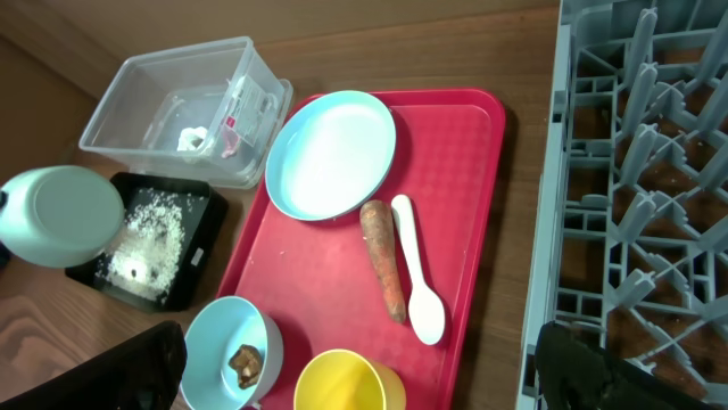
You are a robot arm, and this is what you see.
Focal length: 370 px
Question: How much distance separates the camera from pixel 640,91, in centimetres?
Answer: 29.8 cm

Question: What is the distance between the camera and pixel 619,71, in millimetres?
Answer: 348 mm

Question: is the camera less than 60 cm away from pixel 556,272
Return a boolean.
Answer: true

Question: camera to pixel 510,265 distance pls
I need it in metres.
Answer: 0.342 m

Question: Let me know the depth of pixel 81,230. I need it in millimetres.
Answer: 392 mm

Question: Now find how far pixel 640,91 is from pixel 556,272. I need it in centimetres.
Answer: 16.4 cm

